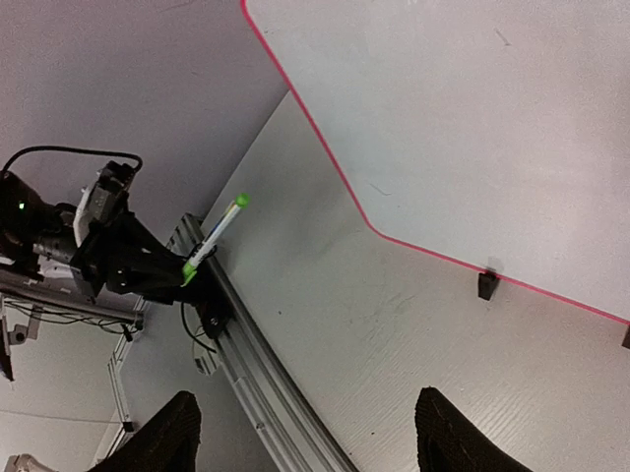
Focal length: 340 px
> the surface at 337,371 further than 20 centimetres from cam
Yes.
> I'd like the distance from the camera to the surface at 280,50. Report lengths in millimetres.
235 millimetres.
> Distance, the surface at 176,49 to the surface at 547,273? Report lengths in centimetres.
64.7 centimetres.
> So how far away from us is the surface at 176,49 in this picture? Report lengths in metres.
0.524 metres.
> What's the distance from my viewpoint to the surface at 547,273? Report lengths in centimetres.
23.8 centimetres.
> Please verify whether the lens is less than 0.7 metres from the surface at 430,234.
Yes.
